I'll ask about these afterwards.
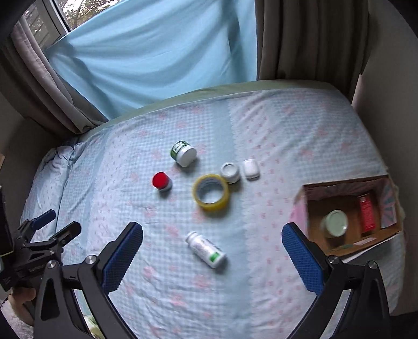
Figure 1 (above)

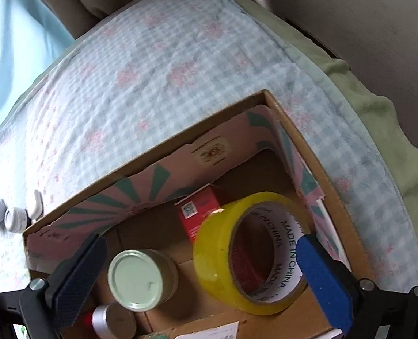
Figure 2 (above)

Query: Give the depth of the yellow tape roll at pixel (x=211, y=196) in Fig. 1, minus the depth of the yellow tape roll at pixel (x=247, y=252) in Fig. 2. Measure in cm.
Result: 27.9 centimetres
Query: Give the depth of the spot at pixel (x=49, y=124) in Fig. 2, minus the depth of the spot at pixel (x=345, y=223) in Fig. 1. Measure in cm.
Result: 10.2 centimetres
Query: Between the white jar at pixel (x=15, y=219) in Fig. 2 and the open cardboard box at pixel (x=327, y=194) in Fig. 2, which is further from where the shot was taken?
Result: the white jar
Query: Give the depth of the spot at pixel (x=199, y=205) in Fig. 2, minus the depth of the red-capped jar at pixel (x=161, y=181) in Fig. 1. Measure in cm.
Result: -28.6 centimetres
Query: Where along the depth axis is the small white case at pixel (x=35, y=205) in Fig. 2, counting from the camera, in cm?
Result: 32.7 centimetres
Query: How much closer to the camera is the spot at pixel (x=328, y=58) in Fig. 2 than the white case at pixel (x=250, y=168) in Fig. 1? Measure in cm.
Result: 19.4 centimetres
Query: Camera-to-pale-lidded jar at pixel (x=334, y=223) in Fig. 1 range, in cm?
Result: 30.3 centimetres
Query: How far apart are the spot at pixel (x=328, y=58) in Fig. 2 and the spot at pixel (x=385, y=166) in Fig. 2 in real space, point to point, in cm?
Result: 18.4 centimetres
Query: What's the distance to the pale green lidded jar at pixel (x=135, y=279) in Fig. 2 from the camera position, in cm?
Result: 20.2 centimetres
